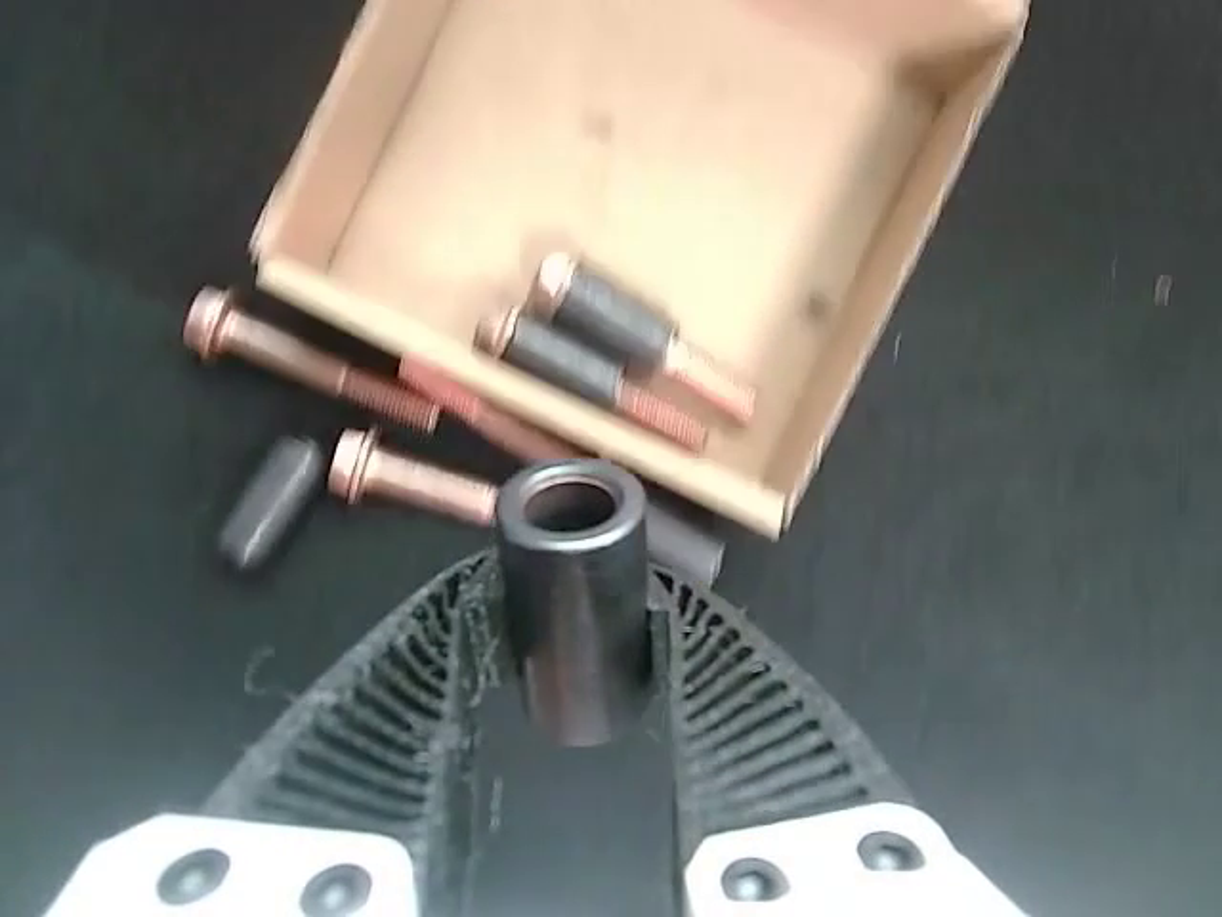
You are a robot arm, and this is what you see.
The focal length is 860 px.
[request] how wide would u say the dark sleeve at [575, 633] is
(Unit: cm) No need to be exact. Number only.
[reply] 2
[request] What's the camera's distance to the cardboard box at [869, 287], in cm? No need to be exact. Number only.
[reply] 27
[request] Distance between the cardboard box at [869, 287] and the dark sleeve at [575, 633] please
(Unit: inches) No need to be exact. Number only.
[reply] 8
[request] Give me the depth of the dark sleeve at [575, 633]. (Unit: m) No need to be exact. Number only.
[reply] 0.11
